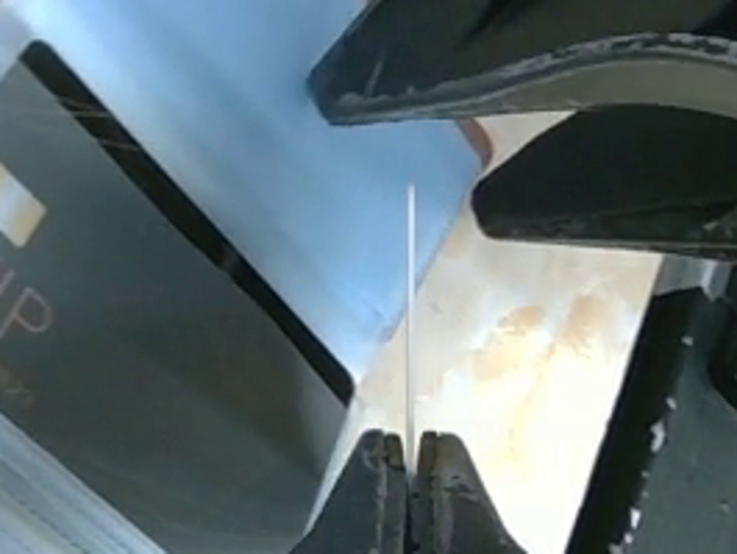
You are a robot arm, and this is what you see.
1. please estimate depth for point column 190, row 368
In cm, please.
Around 19.2 centimetres.
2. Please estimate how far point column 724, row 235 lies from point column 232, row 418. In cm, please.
Just about 10.3 centimetres.
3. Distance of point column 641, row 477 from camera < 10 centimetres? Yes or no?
no
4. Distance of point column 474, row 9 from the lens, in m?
It's roughly 0.206 metres from the lens.
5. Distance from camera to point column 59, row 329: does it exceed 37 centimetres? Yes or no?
no
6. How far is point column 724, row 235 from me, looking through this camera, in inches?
Somewhere near 9.1 inches.
